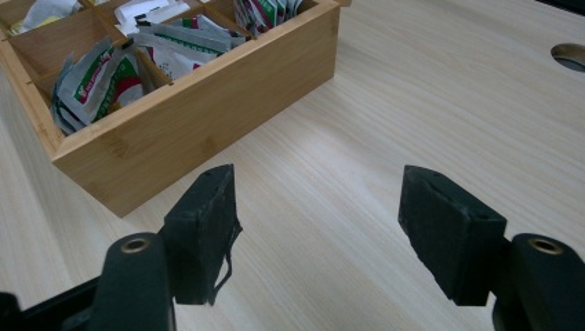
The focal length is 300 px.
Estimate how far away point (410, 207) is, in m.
0.092
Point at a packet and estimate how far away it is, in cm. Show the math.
Pixel: (203, 42)
Edges: (139, 25), (230, 48)
Size in pixels = sqrt((230 - 139)^2 + (48 - 25)^2) = 94 px
Physical size: about 7.1 cm
Distance from the camera = focal length * physical size / size in pixels = 300 * 7.1 / 94 = 22.7 cm
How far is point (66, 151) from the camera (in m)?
0.166
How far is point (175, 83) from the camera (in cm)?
19.4
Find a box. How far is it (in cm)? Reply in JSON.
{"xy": [129, 155], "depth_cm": 19.4}
